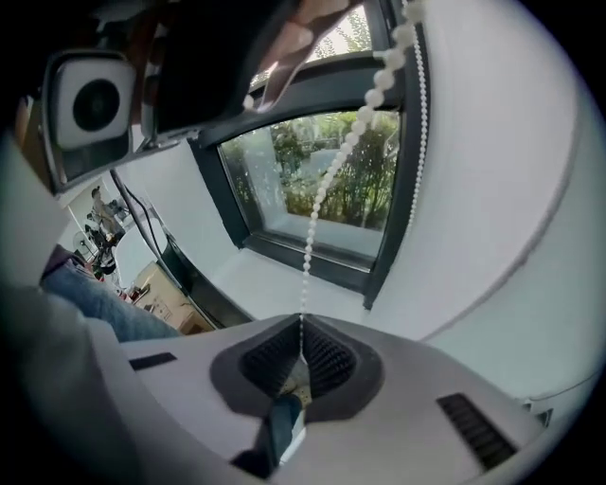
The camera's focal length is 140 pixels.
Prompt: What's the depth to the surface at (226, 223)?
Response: 72.9 centimetres

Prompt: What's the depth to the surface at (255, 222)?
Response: 87.5 centimetres

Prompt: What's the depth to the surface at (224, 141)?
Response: 47.9 centimetres

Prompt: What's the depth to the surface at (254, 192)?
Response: 78.9 centimetres

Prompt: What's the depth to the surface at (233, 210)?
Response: 74.0 centimetres

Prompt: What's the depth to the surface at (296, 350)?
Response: 9.5 centimetres

